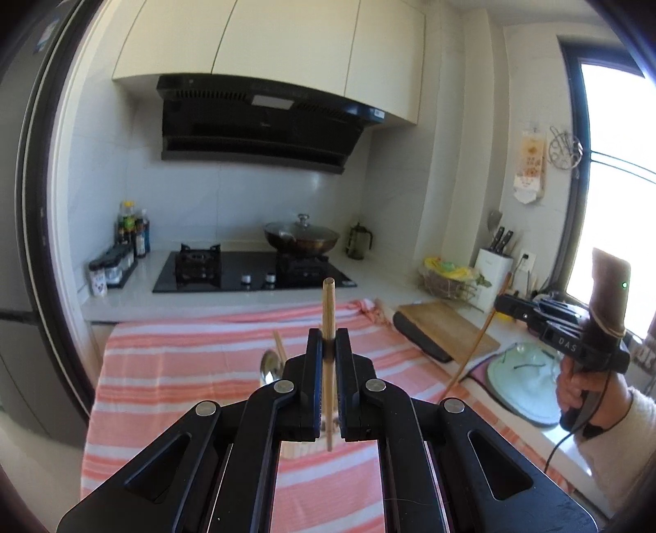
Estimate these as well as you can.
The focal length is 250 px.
Query: From the viewpoint of this shot, is point 533,180 under 0.4 m away?
A: No B: Yes
Result: A
Query: Under 1 m from the camera, point 458,329?
A: Yes B: No
Result: A
Query: Which is farther away in this picture, point 347,488 or point 305,222?
A: point 347,488 B: point 305,222
Result: B
Query: Depth estimate for point 357,179, please.
A: 1.352 m B: 0.615 m
Result: A
Query: Depth to point 193,144, please.
A: 2.716 m B: 1.540 m C: 4.792 m D: 0.873 m
Result: D
Query: please estimate depth for point 243,265
A: 1.004 m B: 0.698 m
Result: A
Query: Straight-line distance, point 458,329 to point 243,265?
A: 0.578 m B: 0.841 m
Result: B
